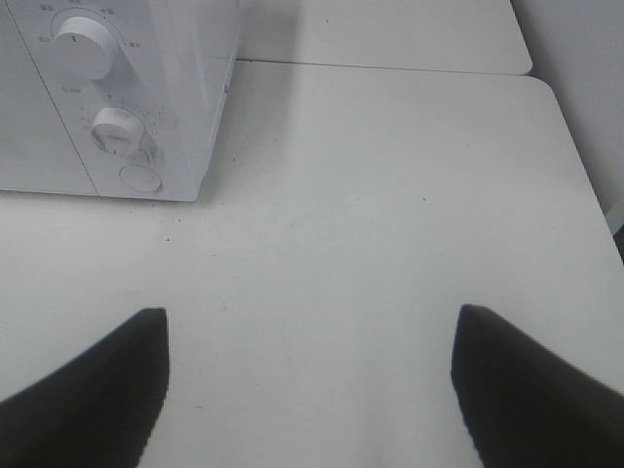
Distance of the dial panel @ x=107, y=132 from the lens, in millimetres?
371 mm

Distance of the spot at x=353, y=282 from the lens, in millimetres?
428 mm

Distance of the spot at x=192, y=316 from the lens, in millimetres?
404 mm

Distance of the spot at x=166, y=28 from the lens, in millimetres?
337 mm

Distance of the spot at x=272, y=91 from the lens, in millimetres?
590 mm

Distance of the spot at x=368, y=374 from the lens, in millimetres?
377 mm

